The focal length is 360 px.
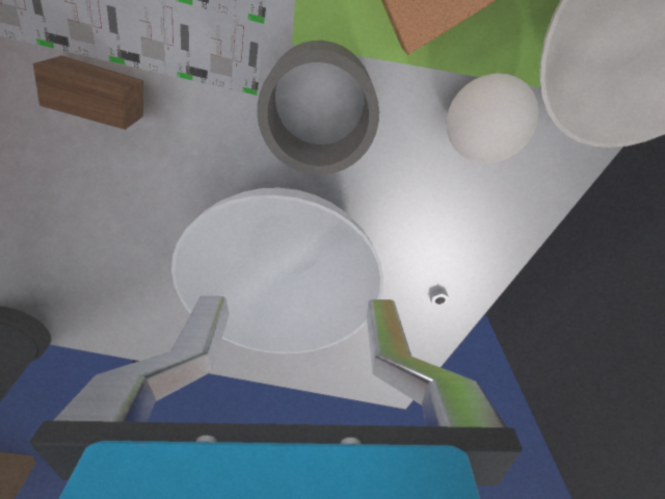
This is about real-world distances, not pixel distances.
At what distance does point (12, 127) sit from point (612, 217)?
0.841 meters

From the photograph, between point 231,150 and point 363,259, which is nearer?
point 231,150

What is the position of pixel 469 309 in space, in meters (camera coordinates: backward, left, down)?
(-0.463, -0.174, 0.076)

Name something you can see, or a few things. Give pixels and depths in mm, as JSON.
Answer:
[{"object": "bowl", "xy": [280, 269], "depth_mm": 417}, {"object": "block", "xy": [89, 92], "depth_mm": 270}, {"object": "ball", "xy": [493, 117], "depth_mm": 258}, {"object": "nut", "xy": [439, 294], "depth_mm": 434}]

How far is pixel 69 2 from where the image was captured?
0.268 metres

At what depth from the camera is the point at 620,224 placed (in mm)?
623

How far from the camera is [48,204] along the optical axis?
0.369 metres

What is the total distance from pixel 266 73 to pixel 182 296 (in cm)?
21.7

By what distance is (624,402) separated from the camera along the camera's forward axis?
544 millimetres

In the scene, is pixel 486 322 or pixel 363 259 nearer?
pixel 363 259

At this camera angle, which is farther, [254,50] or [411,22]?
[254,50]

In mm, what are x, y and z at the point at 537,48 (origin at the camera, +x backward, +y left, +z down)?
(-288, -162, -159)

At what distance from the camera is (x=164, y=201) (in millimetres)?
368

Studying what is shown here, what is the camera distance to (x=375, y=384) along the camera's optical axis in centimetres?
55.9

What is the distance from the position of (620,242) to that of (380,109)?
547 mm

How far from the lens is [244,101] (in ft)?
1.019

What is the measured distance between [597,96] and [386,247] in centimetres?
22.8

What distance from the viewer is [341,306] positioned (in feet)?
1.329
